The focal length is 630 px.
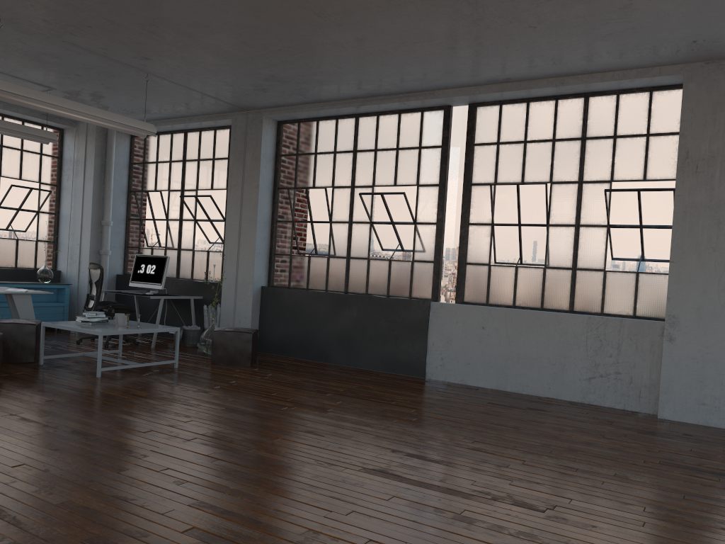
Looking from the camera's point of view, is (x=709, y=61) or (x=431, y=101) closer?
(x=709, y=61)

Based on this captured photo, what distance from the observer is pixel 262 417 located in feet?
16.0

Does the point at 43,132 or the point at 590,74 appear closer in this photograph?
the point at 590,74

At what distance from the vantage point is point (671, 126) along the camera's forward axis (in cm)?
608

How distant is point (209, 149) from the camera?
9303 mm

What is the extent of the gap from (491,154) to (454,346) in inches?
86.3

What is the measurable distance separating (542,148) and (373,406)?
335cm

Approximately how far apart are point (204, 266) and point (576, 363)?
549cm

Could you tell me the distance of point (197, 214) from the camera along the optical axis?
9299mm

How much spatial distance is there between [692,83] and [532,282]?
94.3 inches

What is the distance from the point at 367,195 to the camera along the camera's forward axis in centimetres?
751

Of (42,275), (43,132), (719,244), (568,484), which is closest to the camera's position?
(568,484)

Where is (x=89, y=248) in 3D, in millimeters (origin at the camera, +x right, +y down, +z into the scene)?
(-4211, -625, 9684)

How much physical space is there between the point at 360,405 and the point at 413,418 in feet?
1.96

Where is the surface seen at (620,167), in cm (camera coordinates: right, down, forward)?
(260, -123, 632)

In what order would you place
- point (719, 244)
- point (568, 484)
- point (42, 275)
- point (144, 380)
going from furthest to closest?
point (42, 275) > point (144, 380) > point (719, 244) > point (568, 484)

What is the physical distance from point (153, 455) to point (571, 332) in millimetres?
4328

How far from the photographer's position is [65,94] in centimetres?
825

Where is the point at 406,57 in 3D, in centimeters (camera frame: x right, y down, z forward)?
(42, -223, 604)

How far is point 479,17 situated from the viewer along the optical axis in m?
5.01

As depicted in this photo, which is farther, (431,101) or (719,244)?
(431,101)

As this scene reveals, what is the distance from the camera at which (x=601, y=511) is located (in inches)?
130

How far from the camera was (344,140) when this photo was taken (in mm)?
8054
